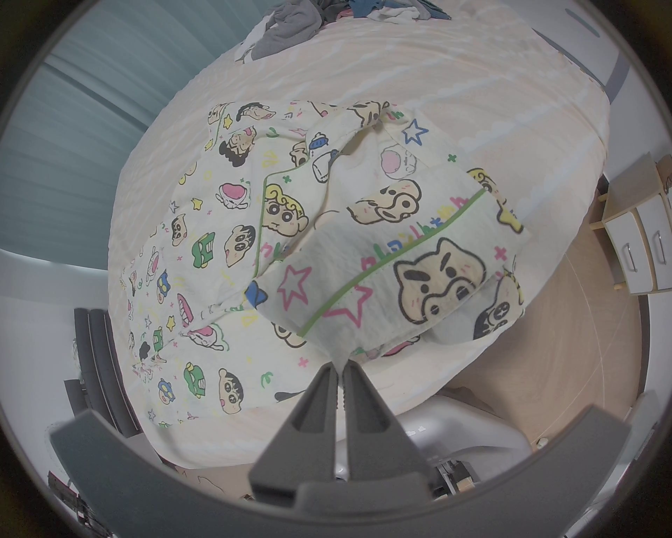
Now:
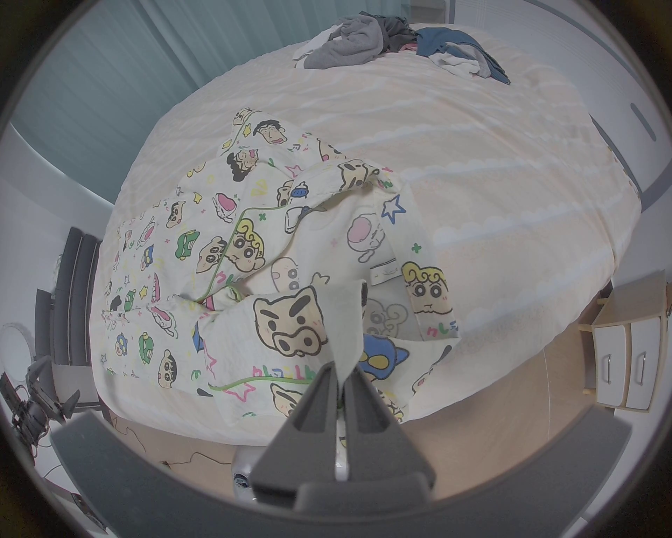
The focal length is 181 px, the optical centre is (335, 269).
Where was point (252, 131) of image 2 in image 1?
[234, 119]
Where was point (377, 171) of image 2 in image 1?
[387, 104]
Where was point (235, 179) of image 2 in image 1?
[235, 165]
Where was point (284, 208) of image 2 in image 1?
[306, 163]
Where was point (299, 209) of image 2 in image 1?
[327, 155]
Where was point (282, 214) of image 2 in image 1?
[308, 168]
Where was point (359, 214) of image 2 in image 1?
[383, 149]
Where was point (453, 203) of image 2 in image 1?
[459, 118]
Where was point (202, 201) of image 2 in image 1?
[204, 204]
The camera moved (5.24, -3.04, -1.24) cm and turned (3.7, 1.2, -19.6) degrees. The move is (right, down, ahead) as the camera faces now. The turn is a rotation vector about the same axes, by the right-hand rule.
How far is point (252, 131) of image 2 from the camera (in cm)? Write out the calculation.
Match in image 1: (234, 119)
Lens distortion: too large to triangulate
Estimated depth ≈ 20.9 cm
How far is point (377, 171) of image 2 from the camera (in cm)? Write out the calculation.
Match in image 1: (387, 104)
Lens distortion: too large to triangulate
Estimated depth ≈ 14.7 cm
